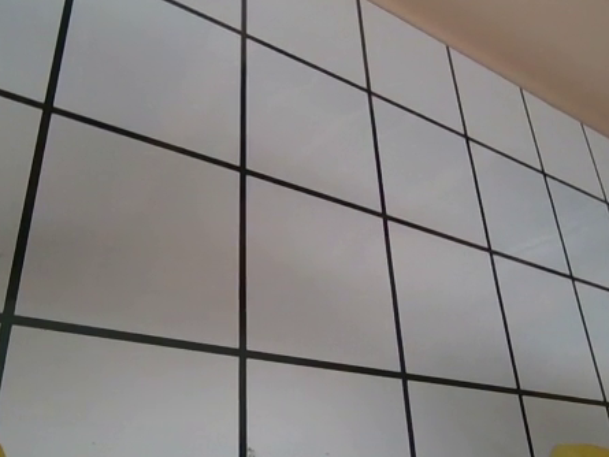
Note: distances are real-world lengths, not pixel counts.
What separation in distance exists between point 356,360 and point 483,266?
0.481ft

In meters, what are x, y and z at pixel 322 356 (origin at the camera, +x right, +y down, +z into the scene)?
(0.009, 0.064, 0.268)

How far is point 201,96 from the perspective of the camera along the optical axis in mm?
297

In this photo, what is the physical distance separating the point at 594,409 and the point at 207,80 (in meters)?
0.343

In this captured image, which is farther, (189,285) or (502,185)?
(502,185)

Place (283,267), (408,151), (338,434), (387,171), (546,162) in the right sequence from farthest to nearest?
1. (546,162)
2. (408,151)
3. (387,171)
4. (283,267)
5. (338,434)

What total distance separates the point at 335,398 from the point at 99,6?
23.4 cm

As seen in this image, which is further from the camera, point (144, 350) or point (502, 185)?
point (502, 185)

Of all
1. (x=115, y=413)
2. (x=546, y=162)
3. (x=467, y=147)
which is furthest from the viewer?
(x=546, y=162)

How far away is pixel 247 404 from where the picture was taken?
0.764 feet

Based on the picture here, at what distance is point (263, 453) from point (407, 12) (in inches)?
15.30

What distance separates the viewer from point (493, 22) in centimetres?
51.0

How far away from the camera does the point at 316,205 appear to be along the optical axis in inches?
12.28

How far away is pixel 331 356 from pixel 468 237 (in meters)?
0.162

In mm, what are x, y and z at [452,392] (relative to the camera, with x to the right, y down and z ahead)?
(85, 94, 310)

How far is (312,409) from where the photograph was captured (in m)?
0.251

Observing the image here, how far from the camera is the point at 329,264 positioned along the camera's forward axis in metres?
0.298

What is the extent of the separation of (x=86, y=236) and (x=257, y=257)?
84mm

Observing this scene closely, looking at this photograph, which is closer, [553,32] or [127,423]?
[127,423]

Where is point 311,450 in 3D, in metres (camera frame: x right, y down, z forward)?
(0.003, 0.102, 0.241)

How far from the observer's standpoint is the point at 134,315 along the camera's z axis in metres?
0.221

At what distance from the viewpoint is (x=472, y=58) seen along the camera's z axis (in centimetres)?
51.3

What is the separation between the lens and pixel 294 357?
25.8 cm
